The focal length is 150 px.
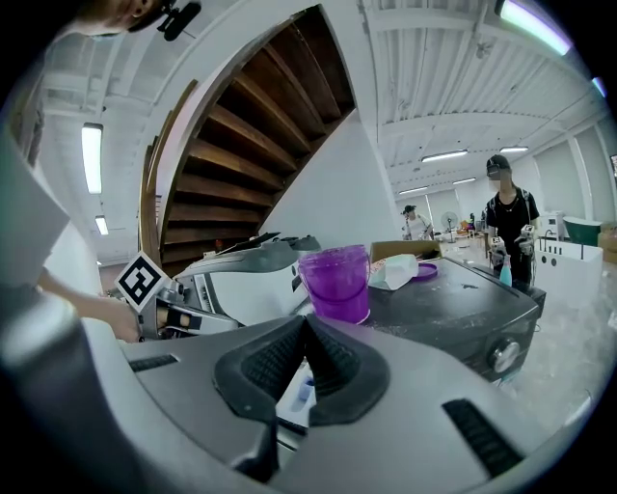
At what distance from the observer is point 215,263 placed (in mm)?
559

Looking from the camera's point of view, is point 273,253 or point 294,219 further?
point 294,219

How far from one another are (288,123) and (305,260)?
1403mm

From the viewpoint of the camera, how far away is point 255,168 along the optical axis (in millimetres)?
1329

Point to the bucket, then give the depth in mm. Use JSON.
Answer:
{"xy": [335, 281], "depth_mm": 281}

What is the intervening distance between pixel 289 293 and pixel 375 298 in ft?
1.25

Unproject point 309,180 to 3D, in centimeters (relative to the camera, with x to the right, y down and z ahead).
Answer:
(0.7, -76.8, 167.3)

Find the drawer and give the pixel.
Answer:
[295, 386]

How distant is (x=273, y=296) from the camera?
1.825 ft

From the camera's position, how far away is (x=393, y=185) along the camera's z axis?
3740 millimetres

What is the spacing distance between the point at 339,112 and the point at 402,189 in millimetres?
3437

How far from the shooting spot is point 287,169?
161.1 centimetres

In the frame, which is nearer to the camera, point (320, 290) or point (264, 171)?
point (320, 290)

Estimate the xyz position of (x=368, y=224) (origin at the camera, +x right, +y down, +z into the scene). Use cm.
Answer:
(65.7, -22.2, 153.4)

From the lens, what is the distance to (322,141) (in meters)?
1.52

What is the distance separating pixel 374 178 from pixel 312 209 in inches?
31.38

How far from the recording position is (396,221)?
157.8 cm

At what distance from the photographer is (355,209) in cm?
155.6

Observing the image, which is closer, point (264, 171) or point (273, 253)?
point (273, 253)
